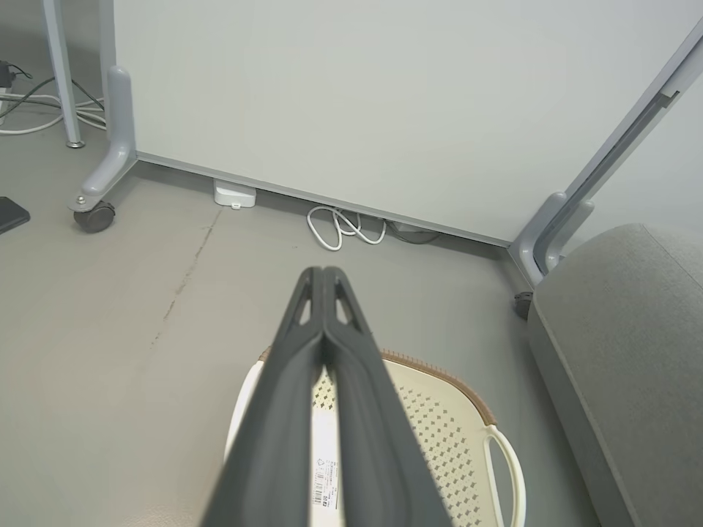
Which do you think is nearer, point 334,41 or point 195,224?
point 334,41

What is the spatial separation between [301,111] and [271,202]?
0.821 feet

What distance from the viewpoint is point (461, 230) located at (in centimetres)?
87.6

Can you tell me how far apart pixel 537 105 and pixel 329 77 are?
0.391 m

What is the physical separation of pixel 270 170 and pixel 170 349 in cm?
41.0

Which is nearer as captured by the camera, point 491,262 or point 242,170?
point 242,170

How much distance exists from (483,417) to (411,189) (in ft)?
1.647

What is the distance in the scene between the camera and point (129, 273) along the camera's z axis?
23.07 inches

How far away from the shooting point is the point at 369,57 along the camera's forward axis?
0.604 metres

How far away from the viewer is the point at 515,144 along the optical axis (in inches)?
28.56

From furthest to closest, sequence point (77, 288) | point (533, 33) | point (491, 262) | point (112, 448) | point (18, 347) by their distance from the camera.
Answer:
point (491, 262) → point (533, 33) → point (77, 288) → point (18, 347) → point (112, 448)

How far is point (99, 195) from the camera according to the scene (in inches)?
23.77

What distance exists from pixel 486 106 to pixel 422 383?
51.9cm

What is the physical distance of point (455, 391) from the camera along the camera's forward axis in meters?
0.450

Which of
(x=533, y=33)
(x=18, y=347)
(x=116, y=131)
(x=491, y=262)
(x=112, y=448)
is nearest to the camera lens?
(x=112, y=448)

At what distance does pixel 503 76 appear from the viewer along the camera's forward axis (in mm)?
634

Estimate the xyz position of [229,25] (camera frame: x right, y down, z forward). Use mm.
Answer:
(-200, -394, 560)

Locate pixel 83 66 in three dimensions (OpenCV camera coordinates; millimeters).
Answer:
(-870, -644, 1070)

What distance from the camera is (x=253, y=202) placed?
0.809m

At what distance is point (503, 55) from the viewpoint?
610 mm

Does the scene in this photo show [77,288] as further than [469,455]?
Yes

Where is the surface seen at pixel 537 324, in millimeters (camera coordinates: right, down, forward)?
(343, 113, 676)

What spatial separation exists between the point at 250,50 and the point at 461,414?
64.7 cm
